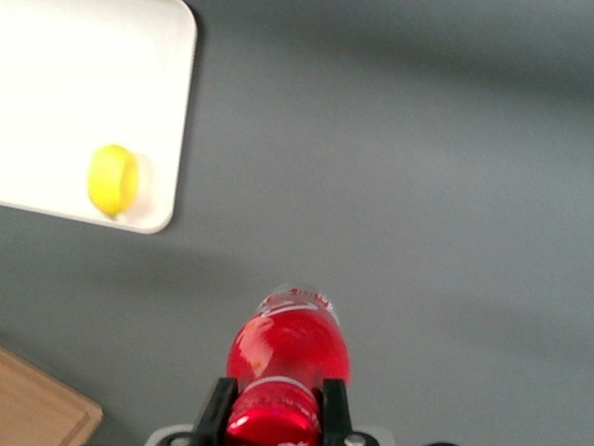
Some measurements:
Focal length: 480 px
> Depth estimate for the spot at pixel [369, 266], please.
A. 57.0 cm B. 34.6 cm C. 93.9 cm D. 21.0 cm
A. 57.0 cm
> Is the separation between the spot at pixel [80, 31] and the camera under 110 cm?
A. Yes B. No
A. Yes
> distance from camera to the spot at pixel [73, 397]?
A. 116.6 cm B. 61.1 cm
B. 61.1 cm
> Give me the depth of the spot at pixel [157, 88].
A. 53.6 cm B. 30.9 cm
A. 53.6 cm
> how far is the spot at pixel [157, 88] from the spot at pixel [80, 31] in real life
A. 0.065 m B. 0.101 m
B. 0.101 m
